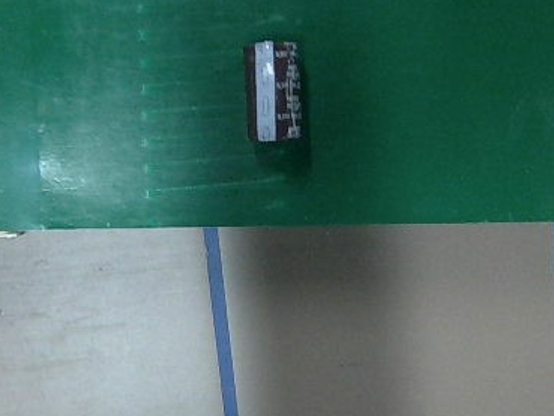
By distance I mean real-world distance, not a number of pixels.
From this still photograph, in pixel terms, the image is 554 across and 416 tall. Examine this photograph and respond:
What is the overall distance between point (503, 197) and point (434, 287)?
10.2 cm

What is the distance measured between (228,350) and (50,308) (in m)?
0.129

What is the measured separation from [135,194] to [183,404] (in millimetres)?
177

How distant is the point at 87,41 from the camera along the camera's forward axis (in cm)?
38.6

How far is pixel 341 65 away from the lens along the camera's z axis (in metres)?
0.401

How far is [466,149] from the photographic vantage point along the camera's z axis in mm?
414

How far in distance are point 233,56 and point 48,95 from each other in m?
0.108

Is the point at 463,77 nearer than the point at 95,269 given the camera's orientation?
Yes

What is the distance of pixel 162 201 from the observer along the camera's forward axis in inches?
15.87

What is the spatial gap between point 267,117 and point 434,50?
0.346 feet

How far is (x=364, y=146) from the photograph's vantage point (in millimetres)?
409

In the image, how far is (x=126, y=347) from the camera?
0.486m

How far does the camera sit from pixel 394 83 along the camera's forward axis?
40.5 centimetres

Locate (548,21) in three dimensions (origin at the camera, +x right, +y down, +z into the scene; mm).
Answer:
(155, -106, 406)

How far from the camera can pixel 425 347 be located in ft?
1.653

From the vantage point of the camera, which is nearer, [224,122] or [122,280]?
[224,122]

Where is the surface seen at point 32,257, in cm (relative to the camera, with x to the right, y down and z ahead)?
(-16.9, 3.4, 47.1)

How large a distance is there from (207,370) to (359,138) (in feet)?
0.665

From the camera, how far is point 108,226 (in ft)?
1.321

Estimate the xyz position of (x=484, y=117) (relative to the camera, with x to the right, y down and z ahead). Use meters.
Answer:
(0.120, -0.052, 0.412)
